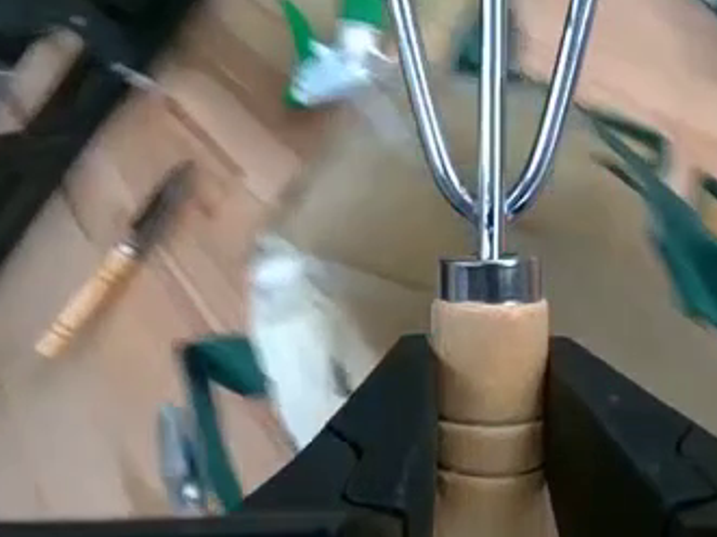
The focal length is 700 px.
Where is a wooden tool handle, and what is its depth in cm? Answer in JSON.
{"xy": [120, 263], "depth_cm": 51.2}
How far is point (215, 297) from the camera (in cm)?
46.6
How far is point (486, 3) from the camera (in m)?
0.108
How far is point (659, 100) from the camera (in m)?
0.349
